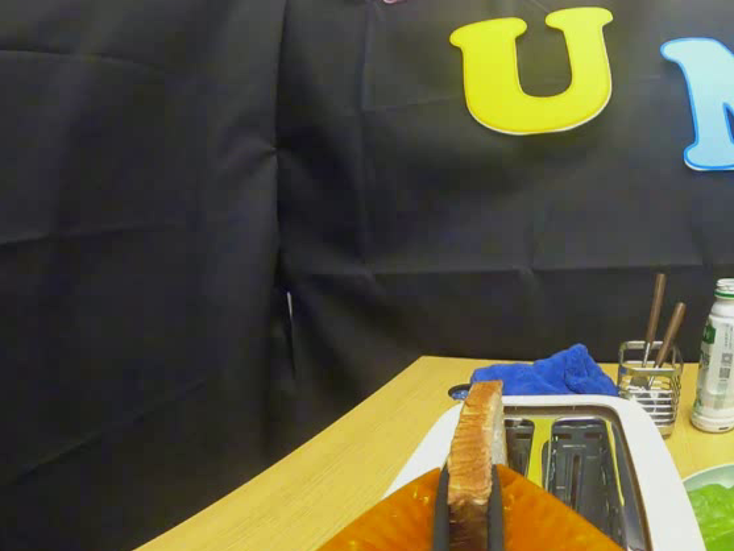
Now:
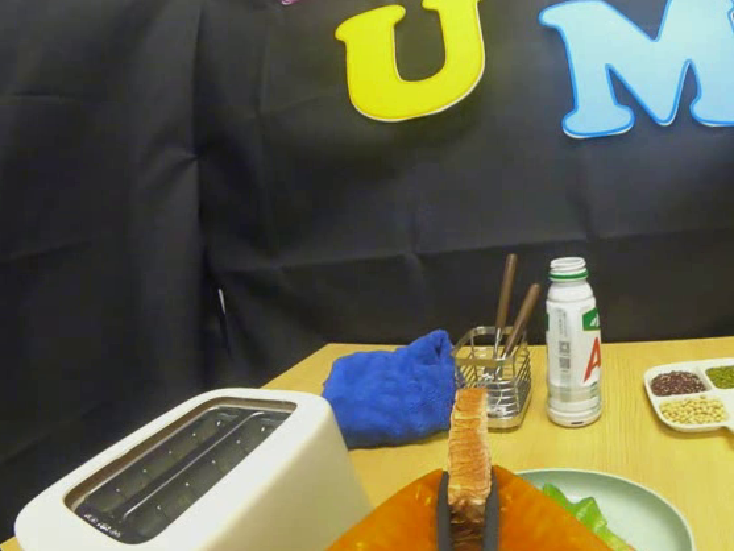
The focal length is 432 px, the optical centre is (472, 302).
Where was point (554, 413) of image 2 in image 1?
[701, 419]
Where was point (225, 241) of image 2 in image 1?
[306, 243]
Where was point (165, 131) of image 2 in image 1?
[247, 119]
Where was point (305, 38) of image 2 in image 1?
[410, 40]
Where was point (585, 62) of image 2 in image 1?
[704, 98]
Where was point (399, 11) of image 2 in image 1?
[520, 25]
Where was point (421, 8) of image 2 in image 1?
[543, 25]
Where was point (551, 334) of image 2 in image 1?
[715, 346]
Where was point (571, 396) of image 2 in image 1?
[723, 403]
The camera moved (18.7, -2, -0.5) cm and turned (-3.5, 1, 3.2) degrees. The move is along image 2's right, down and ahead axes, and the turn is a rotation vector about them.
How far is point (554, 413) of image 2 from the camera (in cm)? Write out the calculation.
Match in image 1: (701, 419)
Lens distortion: too large to triangulate
Depth ~ 46.5 cm
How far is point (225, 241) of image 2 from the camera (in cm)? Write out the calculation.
Match in image 1: (306, 243)
Lens distortion: too large to triangulate
Depth ~ 88.7 cm
